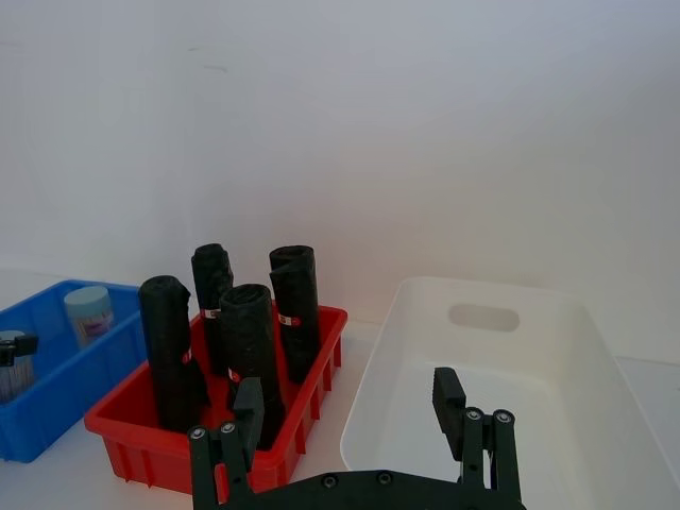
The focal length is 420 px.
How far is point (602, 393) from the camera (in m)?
0.351
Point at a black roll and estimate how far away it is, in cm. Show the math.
Location: (181, 390)
Endpoints: (148, 358), (190, 351)
Size in pixels = √((190 - 148)² + (358 - 351)²) = 43 px
True size ≈ 3.7 cm
Depth = focal length · true size / size in pixels = 420 · 3.7 / 43 = 36.1 cm
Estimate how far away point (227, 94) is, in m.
0.544
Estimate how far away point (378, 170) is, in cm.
52.9
